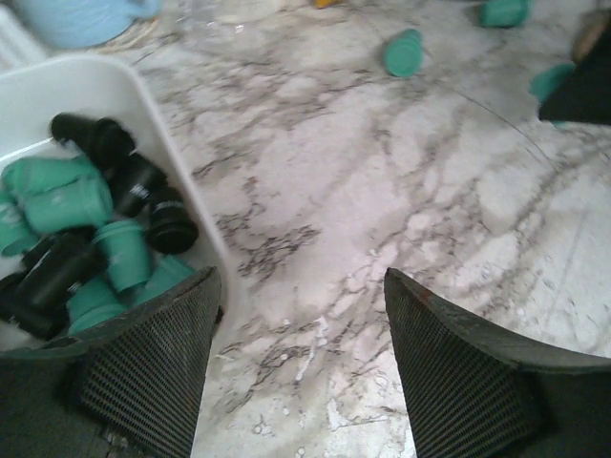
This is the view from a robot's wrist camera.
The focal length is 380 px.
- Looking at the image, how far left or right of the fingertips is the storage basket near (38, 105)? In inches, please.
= left by 7.7
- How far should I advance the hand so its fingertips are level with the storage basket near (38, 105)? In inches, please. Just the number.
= 6.7
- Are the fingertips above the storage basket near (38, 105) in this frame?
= no
